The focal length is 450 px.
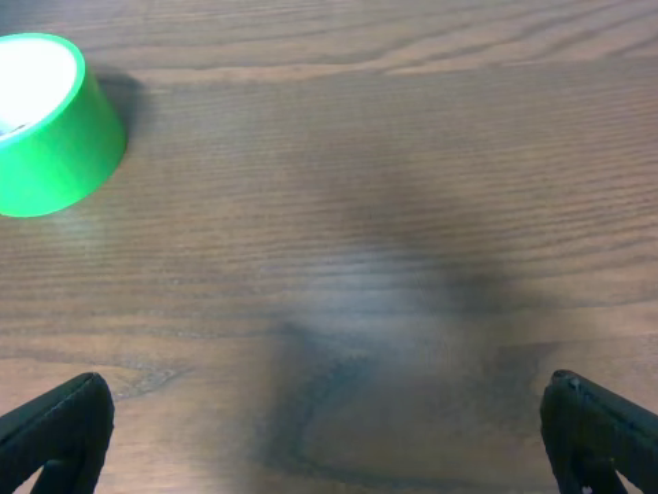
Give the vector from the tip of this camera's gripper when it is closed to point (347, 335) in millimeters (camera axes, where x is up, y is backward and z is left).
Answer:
(-4, -101, -10)

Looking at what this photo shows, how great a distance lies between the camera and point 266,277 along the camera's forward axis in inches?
8.34

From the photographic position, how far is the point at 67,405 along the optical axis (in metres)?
0.080

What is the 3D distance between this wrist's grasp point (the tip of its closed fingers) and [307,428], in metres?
0.091

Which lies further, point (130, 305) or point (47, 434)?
point (130, 305)

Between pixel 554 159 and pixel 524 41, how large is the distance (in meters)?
0.103

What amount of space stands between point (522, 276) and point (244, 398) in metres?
0.137

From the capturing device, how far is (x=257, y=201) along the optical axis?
235mm

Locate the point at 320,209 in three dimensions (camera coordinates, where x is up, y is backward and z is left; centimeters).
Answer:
(2.0, -23.1, 0.5)

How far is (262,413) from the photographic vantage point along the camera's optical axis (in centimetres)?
18.0

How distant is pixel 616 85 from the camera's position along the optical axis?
10.68 inches

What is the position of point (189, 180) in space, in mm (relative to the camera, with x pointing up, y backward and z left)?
(37, -244, 77)

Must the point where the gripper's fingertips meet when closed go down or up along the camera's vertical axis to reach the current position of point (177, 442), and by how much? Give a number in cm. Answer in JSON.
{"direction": "down", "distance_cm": 4.3}

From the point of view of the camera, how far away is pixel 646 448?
67 mm

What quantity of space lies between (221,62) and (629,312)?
0.274m

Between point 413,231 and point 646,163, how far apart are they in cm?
13.5

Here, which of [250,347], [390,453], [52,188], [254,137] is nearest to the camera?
[390,453]

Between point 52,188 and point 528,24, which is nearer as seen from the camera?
point 52,188

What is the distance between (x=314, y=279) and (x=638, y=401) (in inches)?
5.60

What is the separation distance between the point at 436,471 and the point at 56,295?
0.187m

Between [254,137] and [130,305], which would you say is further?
[254,137]

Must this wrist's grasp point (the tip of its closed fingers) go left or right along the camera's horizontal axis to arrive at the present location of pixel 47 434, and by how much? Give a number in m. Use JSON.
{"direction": "left", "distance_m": 0.047}

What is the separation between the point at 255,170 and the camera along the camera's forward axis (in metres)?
0.246

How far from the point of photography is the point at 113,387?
0.614ft

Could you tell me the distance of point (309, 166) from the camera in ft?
0.808

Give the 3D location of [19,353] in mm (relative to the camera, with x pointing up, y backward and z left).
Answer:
(-48, -196, 139)

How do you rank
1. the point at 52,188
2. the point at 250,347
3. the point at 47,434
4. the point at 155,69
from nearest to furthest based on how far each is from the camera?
1. the point at 47,434
2. the point at 250,347
3. the point at 52,188
4. the point at 155,69
